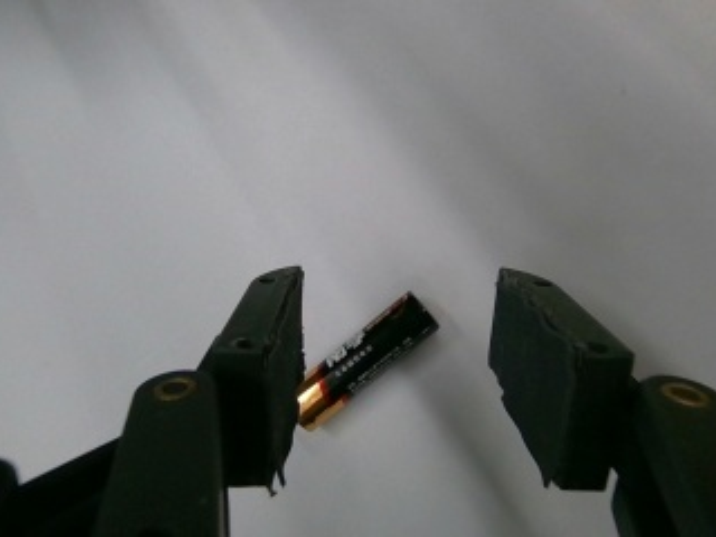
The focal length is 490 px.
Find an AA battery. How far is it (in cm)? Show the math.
Position in the image: (365, 361)
Endpoints: (345, 345), (372, 377)
Apparent size = √((372 − 345)² + (377 − 345)²) = 42 px
Physical size ≈ 1.2 cm
Depth = focal length × physical size ÷ apparent size = 490 × 1.2 ÷ 42 = 14.0 cm
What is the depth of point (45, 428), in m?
0.169
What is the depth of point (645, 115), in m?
0.146
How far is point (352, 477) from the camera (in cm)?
14.2
